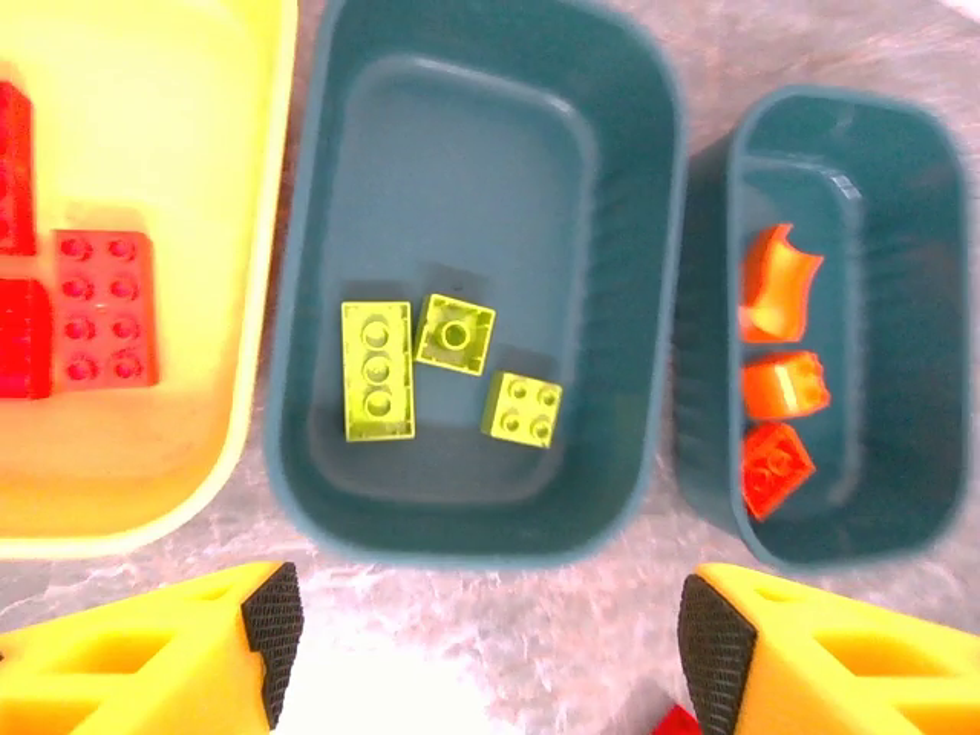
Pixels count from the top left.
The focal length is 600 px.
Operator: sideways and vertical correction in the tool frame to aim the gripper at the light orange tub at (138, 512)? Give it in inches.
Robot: Left 5.3 in, then down 3.0 in
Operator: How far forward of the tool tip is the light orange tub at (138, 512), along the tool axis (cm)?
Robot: 10.9 cm
